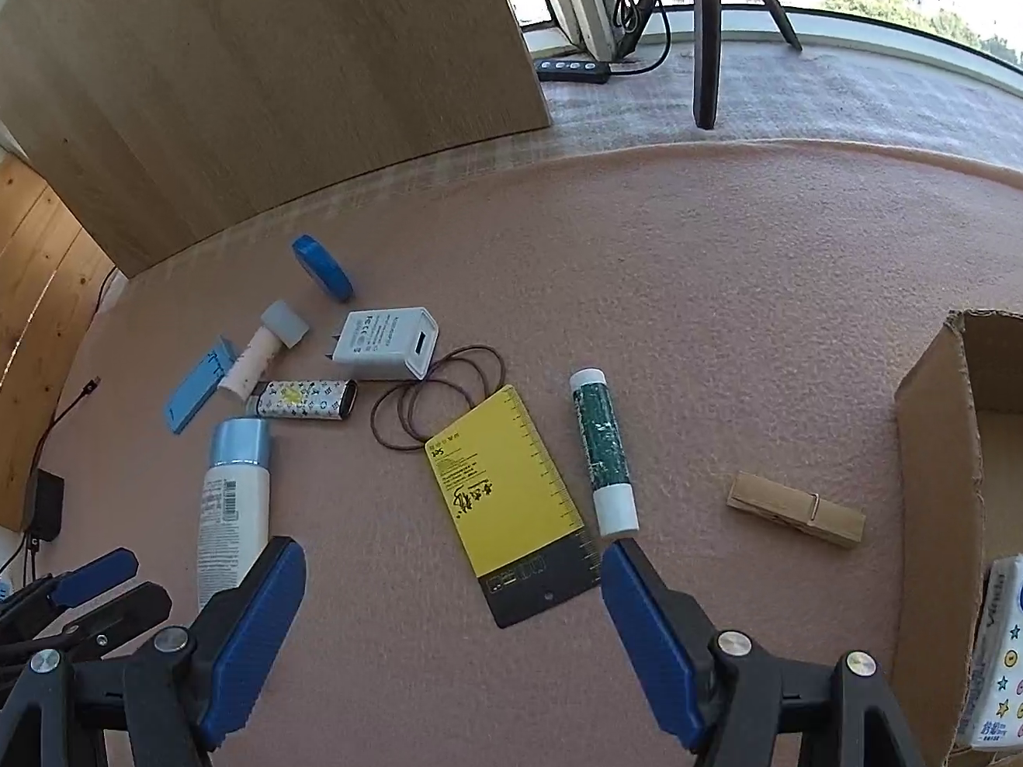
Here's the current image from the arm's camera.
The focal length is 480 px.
- Is the list [the yellow ruler card seen at x=515, y=515, the blue round lid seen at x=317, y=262] already sorted by image x from smallest to largest, with x growing rightward?
- No.
- If the blue round lid should be pushed toward the yellow ruler card seen at x=515, y=515, do the fingers go on its left or right side in the camera image?
- Left.
